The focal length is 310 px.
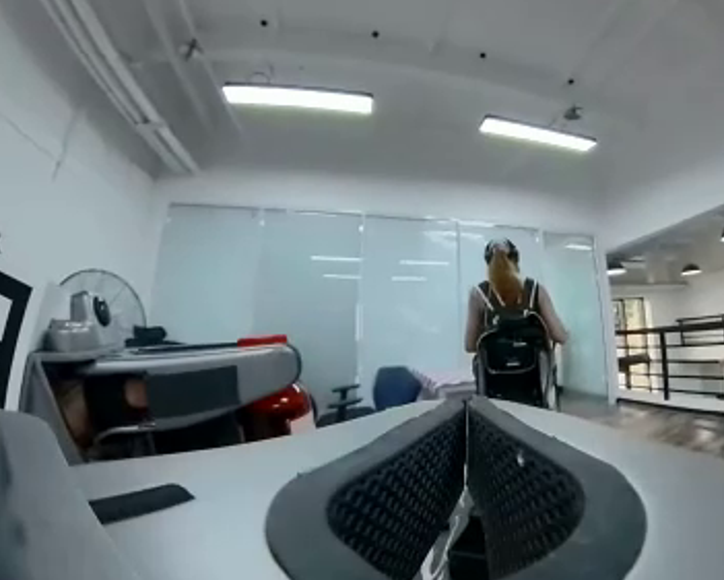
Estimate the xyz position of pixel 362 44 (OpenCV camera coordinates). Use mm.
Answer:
(-146, -2276, 2488)

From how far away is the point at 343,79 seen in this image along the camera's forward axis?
294.2 centimetres

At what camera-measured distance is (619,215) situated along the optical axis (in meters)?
3.04

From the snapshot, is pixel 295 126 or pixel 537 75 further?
pixel 295 126

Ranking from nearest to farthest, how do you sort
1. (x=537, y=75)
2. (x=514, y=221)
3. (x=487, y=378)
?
1. (x=487, y=378)
2. (x=537, y=75)
3. (x=514, y=221)

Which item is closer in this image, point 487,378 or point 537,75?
point 487,378

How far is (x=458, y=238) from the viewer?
3.40 meters

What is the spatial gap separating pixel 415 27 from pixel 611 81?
2.23 meters

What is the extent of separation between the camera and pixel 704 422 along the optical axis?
1.70m

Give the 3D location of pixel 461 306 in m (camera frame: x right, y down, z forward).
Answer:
(1.065, 0.197, 3.313)

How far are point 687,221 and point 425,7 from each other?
3.46 meters

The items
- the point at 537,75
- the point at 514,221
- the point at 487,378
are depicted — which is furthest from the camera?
the point at 514,221

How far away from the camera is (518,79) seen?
96.18 inches

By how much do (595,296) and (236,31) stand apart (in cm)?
514.7

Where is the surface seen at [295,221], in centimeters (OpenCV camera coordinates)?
(-72.6, -71.4, 342.0)

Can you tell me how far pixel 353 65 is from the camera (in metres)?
2.56

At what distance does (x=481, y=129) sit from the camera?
2.33 m

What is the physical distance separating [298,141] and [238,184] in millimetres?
834

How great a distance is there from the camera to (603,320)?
128.72 inches

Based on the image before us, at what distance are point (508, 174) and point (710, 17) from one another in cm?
289.6

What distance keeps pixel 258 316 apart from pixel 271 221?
3.255ft

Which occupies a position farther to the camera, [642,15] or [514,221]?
[514,221]

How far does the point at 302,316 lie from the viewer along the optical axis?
328.6 centimetres
